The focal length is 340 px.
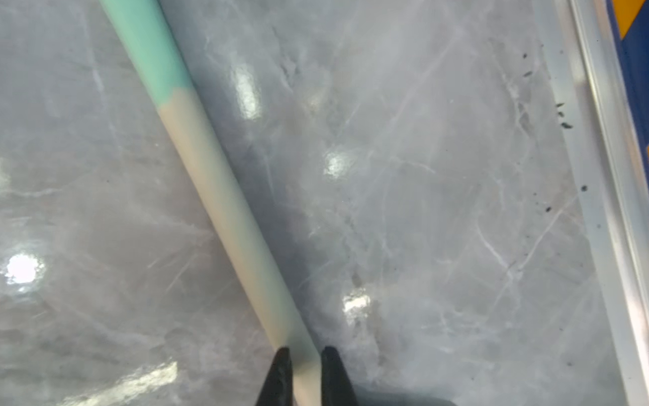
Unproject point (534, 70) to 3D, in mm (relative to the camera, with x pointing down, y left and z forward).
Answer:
(-45, -76, 124)

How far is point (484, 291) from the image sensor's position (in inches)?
5.05

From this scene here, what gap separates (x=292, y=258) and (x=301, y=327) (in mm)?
21

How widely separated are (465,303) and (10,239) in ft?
0.491

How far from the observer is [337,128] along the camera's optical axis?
0.113m

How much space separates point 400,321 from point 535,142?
0.078 m

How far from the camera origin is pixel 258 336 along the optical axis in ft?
0.377

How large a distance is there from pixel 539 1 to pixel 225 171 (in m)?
0.133

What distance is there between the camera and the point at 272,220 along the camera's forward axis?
0.366ft

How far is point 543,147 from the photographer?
12.7 centimetres

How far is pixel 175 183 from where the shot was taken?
0.345ft

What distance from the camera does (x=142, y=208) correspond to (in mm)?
104

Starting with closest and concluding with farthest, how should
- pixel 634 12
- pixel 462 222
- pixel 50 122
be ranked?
pixel 50 122 < pixel 462 222 < pixel 634 12

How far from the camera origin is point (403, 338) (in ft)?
0.408

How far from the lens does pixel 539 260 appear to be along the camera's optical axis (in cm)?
13.1

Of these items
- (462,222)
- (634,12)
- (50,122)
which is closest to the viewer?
(50,122)

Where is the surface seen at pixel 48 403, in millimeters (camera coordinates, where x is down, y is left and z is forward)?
(57, 85, 105)

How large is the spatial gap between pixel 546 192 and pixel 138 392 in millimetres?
154

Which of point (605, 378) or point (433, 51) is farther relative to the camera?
point (605, 378)

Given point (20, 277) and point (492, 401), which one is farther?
point (492, 401)

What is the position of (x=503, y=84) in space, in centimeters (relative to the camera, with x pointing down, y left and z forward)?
(-4.0, -6.4, 12.2)

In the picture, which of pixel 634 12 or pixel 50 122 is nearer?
pixel 50 122

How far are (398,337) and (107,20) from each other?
0.446 ft
